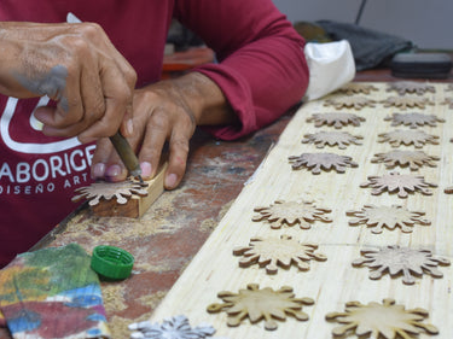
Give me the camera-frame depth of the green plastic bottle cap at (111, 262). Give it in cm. around 74.0 centimeters
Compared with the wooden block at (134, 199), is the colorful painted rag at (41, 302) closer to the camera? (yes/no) yes
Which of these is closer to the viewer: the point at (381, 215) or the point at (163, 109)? the point at (381, 215)
